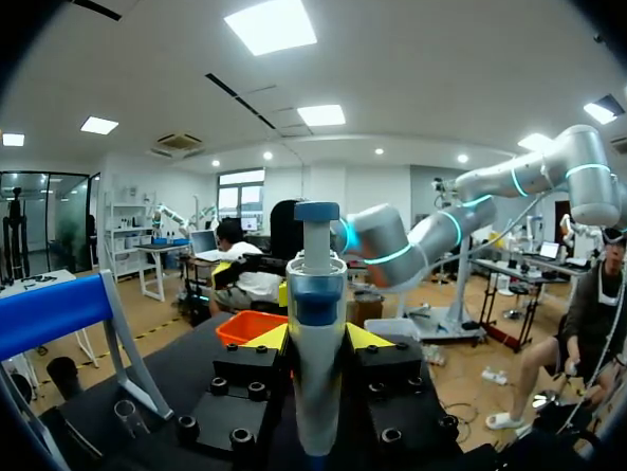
Point (x=394, y=156) lies at roughly 4.4 m from the camera.
Point (x=166, y=95) is at a depth of 1.8 m.
Between point (x=246, y=264) and point (x=160, y=274), the lens is nearest to point (x=246, y=264).
